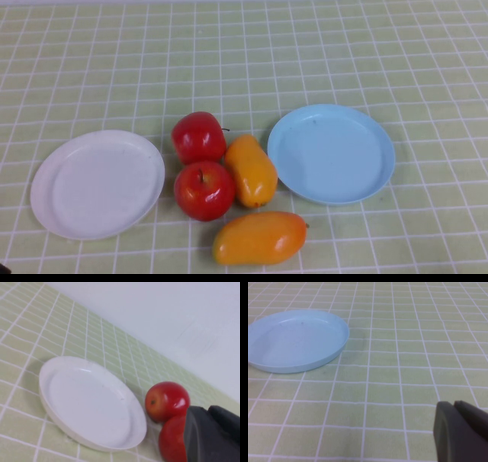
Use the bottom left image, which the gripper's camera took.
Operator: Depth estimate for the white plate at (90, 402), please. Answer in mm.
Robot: 357 millimetres.
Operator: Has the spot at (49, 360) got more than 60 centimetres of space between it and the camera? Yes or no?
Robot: No.
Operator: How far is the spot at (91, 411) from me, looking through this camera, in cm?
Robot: 34.1 centimetres.
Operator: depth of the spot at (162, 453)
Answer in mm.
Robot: 354 millimetres.
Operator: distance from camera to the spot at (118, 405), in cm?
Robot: 39.3 centimetres.
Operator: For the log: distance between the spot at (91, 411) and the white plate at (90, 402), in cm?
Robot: 2.0 centimetres.
